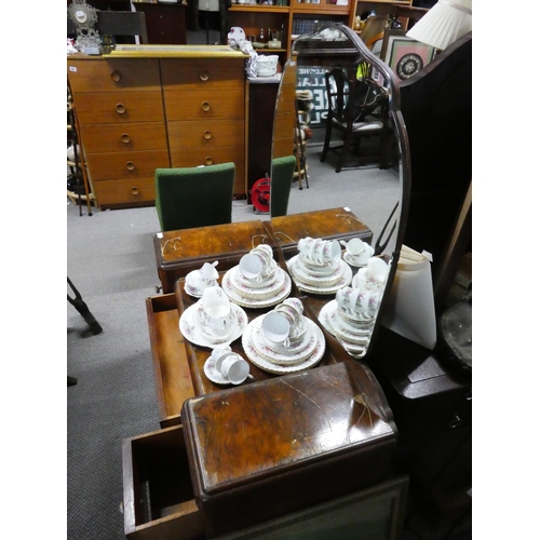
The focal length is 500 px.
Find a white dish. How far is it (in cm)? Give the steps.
Location: (283, 367)
Opposite edges: (245, 353), (322, 354)
Size in pixels = sqrt((322 - 245)^2 + (354 - 353)^2) = 77 px
Actual size: about 19.8 cm
Depth = focal length * actual size / size in pixels = 500 * 19.8 / 77 = 128.6 cm
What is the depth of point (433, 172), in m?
1.198
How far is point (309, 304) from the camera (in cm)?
148.1
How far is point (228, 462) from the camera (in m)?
1.022
